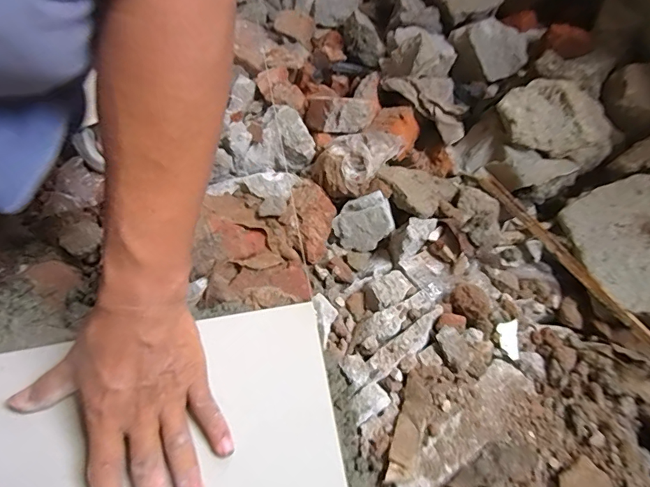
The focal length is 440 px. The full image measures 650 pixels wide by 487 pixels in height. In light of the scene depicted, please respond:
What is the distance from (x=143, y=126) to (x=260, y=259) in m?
0.213

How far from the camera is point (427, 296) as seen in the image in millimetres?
426

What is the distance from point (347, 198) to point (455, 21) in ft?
1.159

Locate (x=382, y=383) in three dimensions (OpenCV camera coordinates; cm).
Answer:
(5.1, 12.4, 38.8)

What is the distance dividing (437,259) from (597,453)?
0.222 m

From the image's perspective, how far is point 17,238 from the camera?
0.458 m

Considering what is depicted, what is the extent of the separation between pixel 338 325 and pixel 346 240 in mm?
115

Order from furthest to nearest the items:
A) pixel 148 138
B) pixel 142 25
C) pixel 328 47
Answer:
pixel 328 47 → pixel 148 138 → pixel 142 25

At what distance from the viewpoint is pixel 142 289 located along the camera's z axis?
11.80 inches

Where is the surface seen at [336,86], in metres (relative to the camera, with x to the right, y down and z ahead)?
(0.018, -0.218, 0.615)

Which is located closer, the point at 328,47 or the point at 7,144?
the point at 7,144

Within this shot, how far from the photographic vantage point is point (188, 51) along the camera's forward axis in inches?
9.73

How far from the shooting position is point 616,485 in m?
0.344

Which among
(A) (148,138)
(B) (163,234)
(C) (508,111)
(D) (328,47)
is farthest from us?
(D) (328,47)

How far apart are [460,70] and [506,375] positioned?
0.417 meters

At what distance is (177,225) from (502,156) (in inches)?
14.75

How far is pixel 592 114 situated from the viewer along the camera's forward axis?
0.494 metres

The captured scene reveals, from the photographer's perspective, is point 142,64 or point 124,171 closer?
point 142,64

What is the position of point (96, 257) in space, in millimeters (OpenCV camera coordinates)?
(-229, 14, 467)

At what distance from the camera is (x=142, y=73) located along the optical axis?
0.246m

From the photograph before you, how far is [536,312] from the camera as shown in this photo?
43.3cm

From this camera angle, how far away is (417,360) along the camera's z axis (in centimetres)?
39.0
